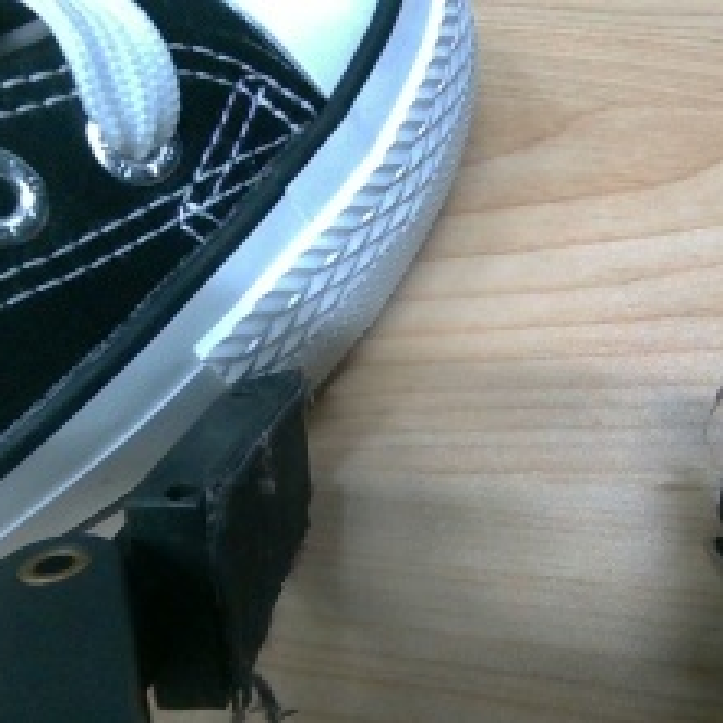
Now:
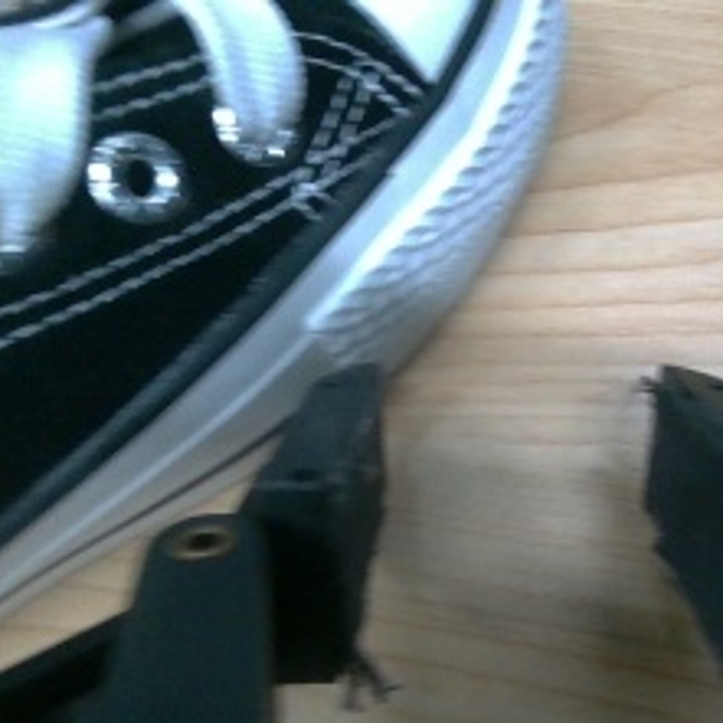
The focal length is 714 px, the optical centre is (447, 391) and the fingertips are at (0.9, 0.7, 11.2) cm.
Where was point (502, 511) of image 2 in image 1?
[421, 547]
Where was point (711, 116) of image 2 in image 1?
[630, 137]
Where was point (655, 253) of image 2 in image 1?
[577, 274]
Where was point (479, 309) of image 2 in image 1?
[393, 335]
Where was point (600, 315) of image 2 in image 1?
[521, 338]
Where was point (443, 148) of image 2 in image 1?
[346, 167]
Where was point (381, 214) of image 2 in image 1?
[274, 235]
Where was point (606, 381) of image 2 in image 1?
[530, 406]
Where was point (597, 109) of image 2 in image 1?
[515, 131]
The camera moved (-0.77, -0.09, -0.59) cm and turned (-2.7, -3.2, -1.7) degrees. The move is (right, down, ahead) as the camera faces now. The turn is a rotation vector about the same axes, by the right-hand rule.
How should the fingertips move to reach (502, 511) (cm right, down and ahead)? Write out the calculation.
Match in image 1: (421, 547)
Lens distortion: small
Without the rotation = (421, 547) rotated by (2.7, 3.2, 1.7) degrees = (457, 512)
Disparity in x = 457 - 502 = -45 px
Pixels from centre = 457 - 447 = 10 px
Depth = (focal length * move right - pixels from centre * move ahead) / disparity = (714 * (-0.77) - 10 * (-0.59)) / (-45) = (-549.78 - (-5.9)) / (-45) = -543.88 / (-45) = 12.1 cm
Right of the camera = (x - centre x) * depth / focal length = (502 - 447) * 12.1 / 714 = 0.9 cm
Down from the camera = (y - centre y) * depth / focal length = (511 - 391) * 12.1 / 714 = 2.0 cm
From the fingertips = (right, down, depth) - fingertips = (0.9, 2.0, 12.1) - (0.9, 0.7, 11.2) = (0.0, 1.3, 0.9) cm
Would the fingertips close on that exact spot? maybe
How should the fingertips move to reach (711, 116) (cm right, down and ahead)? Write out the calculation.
Match in image 1: (630, 137)
Lens distortion: small
Without the rotation = (630, 137) rotated by (2.7, 3.2, 1.7) degrees = (685, 100)
Disparity in x = 685 - 711 = -26 px
Pixels from centre = 685 - 447 = 238 px
Depth = (focal length * move right - pixels from centre * move ahead) / disparity = (714 * (-0.77) - 238 * (-0.59)) / (-26) = (-549.78 - (-140.42)) / (-26) = -409.36 / (-26) = 15.7 cm
Right of the camera = (x - centre x) * depth / focal length = (711 - 447) * 15.7 / 714 = 5.8 cm
Down from the camera = (y - centre y) * depth / focal length = (116 - 391) * 15.7 / 714 = -6.0 cm
From the fingertips = (right, down, depth) - fingertips = (5.8, -6.0, 15.7) - (0.9, 0.7, 11.2) = (4.9, -6.7, 4.5) cm
Would the fingertips close on that exact spot? no
